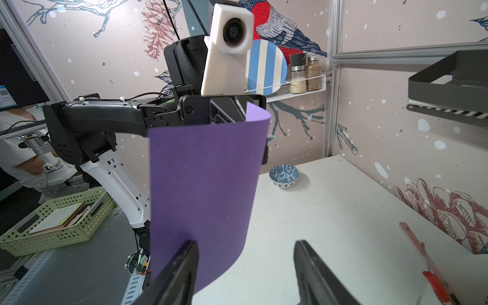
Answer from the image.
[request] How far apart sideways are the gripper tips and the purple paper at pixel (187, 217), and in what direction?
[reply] left by 29 millimetres
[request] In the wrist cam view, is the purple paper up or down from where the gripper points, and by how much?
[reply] up by 22 millimetres
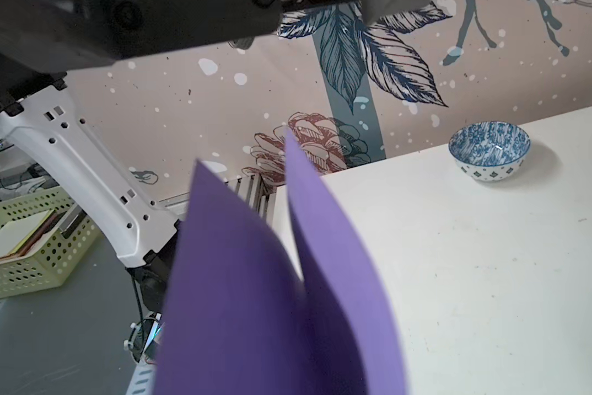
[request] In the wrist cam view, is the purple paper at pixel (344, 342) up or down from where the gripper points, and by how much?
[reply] up by 26 millimetres
